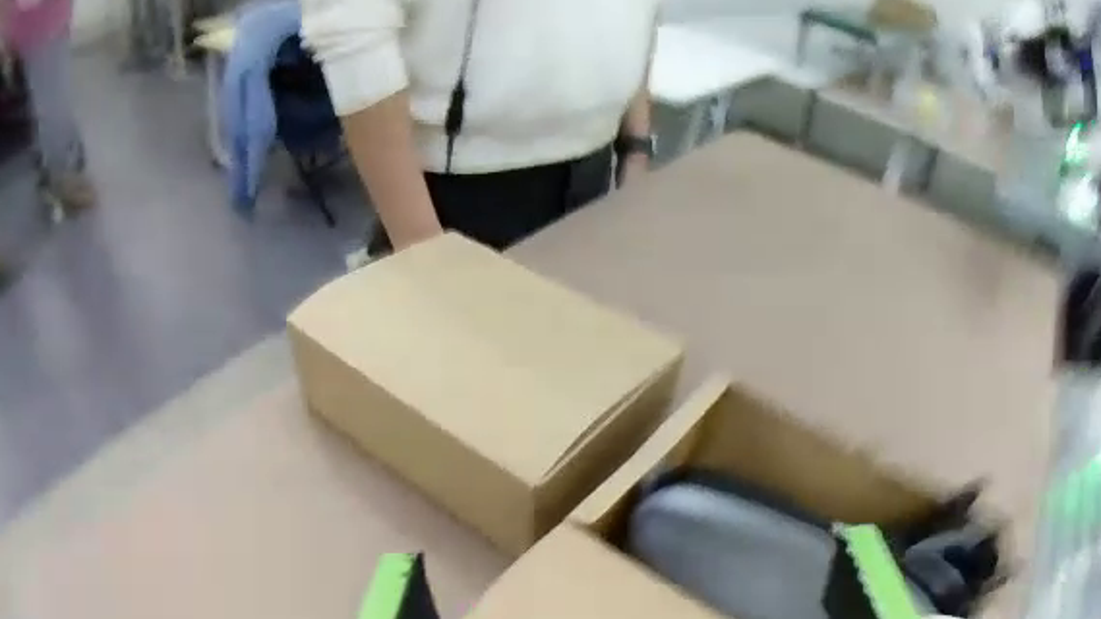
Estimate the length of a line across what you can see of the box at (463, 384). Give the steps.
Real span ≈ 18.6 cm
Edge pixels: (399, 473), (541, 277)
Span in pixels = √((541 - 399)² + (473 - 277)²) = 242 px
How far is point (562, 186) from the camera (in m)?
0.905
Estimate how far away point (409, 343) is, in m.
0.472
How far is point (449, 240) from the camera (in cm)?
58.0
